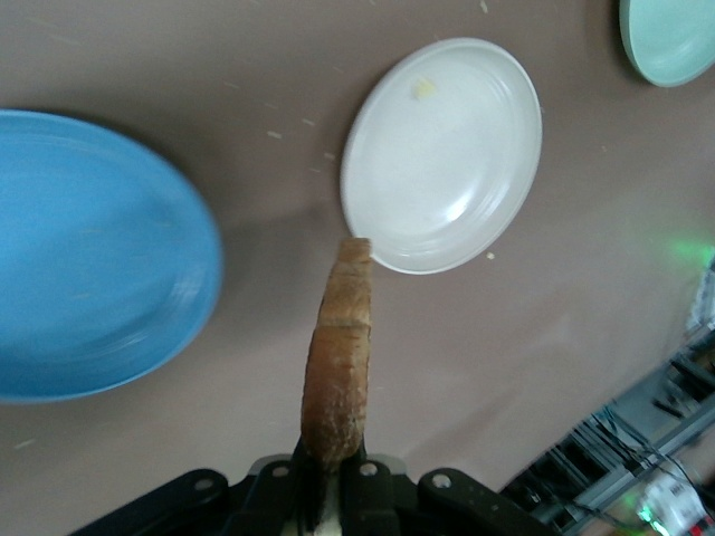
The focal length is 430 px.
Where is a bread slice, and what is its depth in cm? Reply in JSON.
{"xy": [339, 356], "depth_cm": 13.0}
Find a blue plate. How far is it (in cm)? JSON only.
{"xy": [110, 250], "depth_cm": 29.7}
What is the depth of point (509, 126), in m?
0.39
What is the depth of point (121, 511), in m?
0.10
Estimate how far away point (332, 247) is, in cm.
38.7
